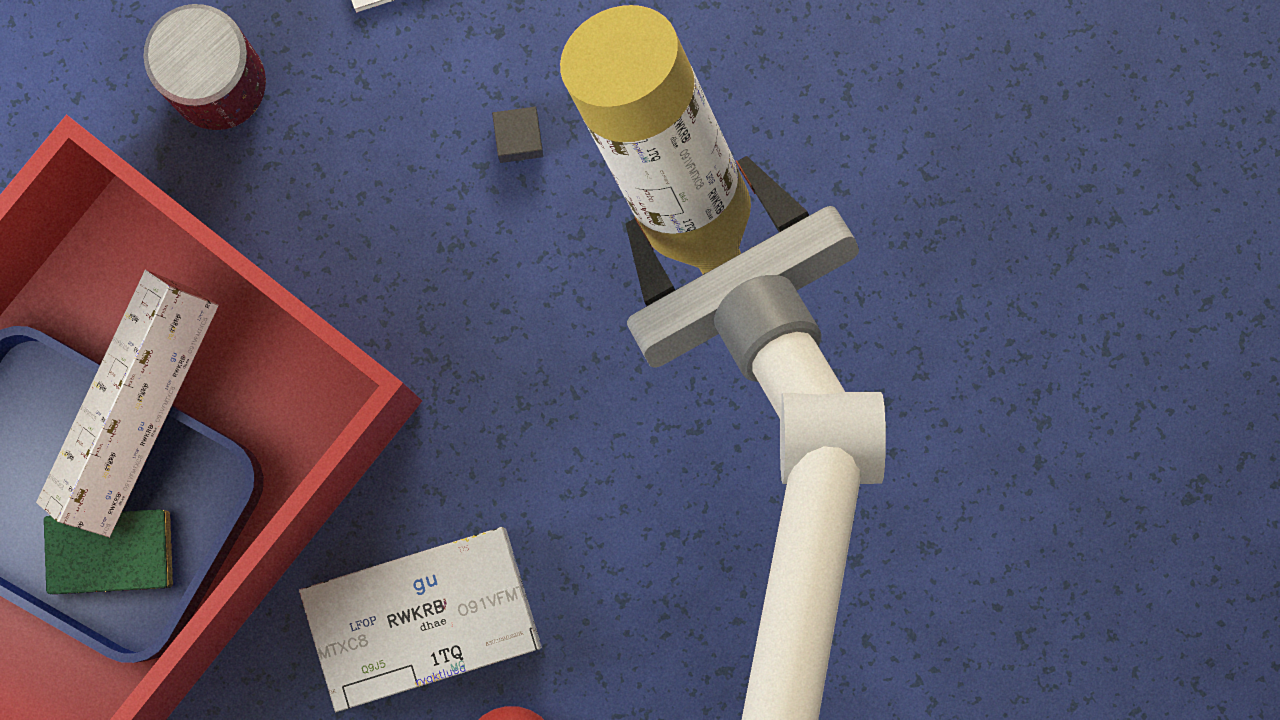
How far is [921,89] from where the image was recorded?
200.9 centimetres

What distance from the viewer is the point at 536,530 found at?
6.491 feet

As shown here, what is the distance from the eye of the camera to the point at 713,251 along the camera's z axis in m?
1.77

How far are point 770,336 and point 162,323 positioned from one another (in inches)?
18.85

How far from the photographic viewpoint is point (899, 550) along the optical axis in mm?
1978

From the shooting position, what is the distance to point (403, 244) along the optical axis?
6.553 ft

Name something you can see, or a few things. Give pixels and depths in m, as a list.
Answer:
- box (127, 404): 1.887 m
- cube (517, 134): 1.971 m

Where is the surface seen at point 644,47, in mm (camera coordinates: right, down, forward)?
(3, -193, 1634)

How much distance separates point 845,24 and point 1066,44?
0.17m

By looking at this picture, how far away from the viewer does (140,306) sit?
1.89m

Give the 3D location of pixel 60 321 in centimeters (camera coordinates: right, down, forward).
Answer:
(-43.6, -2.9, 198.9)

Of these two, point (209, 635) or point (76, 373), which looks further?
point (76, 373)

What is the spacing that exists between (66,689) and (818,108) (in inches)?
28.04

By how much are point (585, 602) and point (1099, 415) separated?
411 mm

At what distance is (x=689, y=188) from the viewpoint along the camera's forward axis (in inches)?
67.09

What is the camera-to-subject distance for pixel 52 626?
1.97 metres

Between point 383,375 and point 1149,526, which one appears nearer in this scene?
point 383,375
